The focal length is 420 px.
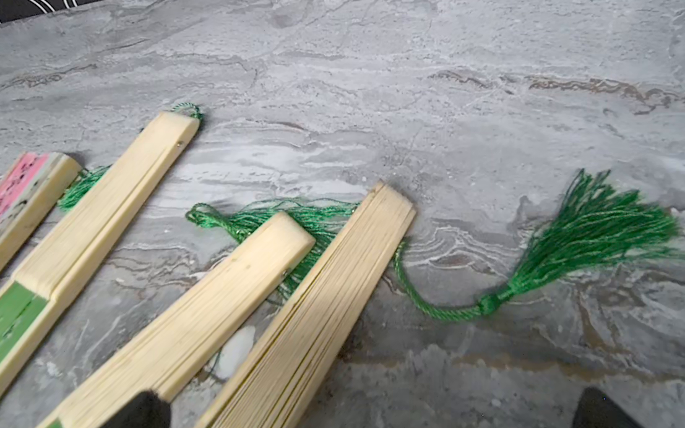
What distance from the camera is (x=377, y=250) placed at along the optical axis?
6.78 inches

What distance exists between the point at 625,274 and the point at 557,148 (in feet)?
0.20

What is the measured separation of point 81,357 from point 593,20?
0.30 meters

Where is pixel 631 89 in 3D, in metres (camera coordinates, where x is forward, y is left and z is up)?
(0.193, -0.144, 0.058)

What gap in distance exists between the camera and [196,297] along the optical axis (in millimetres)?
174

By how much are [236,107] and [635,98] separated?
0.22 m

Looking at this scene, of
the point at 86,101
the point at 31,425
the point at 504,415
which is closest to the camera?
the point at 504,415

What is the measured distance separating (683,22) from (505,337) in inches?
8.10

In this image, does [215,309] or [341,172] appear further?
[341,172]

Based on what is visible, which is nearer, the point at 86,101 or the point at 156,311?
the point at 156,311

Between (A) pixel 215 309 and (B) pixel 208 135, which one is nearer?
(A) pixel 215 309

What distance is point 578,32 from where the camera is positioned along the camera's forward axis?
22.4 cm

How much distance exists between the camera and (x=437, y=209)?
7.10 inches

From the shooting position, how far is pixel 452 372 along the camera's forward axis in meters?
0.14

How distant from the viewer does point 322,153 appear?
0.21 metres

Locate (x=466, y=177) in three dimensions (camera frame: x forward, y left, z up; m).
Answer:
(0.186, -0.057, 0.016)

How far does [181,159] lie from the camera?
236 mm

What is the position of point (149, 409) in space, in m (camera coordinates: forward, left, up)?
(0.097, 0.041, -0.039)

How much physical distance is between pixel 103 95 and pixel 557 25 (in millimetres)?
295

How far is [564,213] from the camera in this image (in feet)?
0.54

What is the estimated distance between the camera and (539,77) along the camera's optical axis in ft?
0.69

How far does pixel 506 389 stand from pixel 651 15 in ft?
0.73

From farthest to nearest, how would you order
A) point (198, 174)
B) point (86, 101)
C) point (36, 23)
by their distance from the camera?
point (36, 23) → point (86, 101) → point (198, 174)
